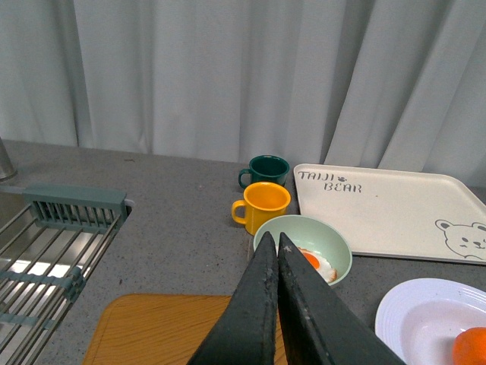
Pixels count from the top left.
> In the image, is the yellow mug at (267, 199) down or up with respect to the orange at (469, 344)?
up
> To put the dish rack at (56, 239) where the yellow mug at (267, 199) is, should it go right or left in the photo?
right
> Which way along the image's horizontal axis does the orange at (469, 344) need to go to meet the yellow mug at (267, 199)? Reply with left or right.
left
> which direction in depth does the orange at (469, 344) travel to get to the yellow mug at (267, 199): farther from the camera or closer to it?
farther
> Depth from the camera, the dish rack at (56, 239) as reference: is the orange at (469, 344) farther or closer?
closer
